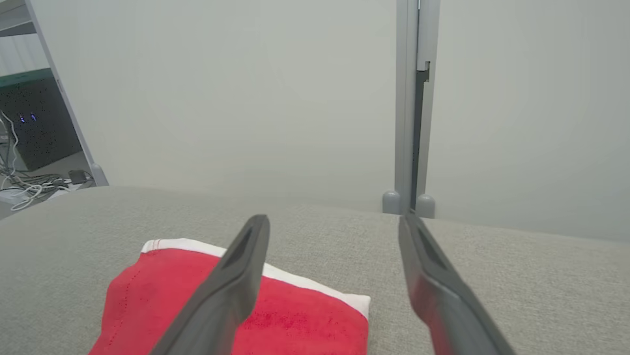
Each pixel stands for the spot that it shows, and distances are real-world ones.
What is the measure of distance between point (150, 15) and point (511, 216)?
2.972 ft

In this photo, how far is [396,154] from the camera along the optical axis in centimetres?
67.9

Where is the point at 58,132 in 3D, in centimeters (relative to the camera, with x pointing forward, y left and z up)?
(181.1, 141.4, 24.9)

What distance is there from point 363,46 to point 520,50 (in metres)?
0.264

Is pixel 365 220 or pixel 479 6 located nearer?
pixel 365 220

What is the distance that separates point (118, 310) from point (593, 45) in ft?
2.221

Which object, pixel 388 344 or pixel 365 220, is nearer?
pixel 388 344

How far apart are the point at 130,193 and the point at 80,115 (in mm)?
677

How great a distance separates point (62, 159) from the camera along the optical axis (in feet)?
6.031

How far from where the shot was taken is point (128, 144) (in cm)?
98.5

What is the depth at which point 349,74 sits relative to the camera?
0.646 m

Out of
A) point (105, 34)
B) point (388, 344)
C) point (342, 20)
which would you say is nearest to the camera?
point (388, 344)

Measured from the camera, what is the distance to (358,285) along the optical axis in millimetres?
266

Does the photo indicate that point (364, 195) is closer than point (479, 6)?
No

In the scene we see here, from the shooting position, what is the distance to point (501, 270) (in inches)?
10.75

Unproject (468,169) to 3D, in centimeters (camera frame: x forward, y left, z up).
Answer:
(63.0, -30.5, 1.6)

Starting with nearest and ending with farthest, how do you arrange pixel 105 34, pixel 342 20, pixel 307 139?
pixel 342 20 → pixel 307 139 → pixel 105 34

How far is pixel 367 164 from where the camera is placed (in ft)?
2.339

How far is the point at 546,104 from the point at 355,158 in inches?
14.40

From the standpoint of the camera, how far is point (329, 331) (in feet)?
0.603

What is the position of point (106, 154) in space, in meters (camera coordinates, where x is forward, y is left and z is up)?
(1.050, 0.667, 0.071)

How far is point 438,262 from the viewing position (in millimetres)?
81

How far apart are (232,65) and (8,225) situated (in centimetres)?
49.4
